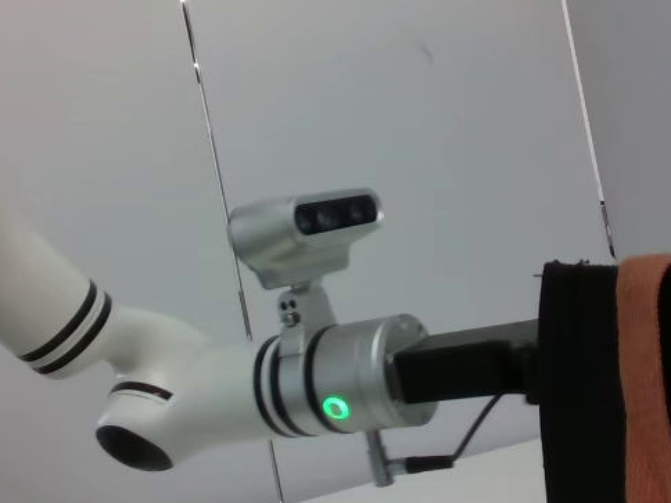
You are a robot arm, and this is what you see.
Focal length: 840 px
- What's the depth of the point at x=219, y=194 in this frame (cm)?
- 82.1 cm from the camera.
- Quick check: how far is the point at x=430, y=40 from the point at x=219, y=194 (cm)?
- I'd say 27.3 cm.
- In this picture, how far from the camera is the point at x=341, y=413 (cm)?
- Depth: 45.9 cm.
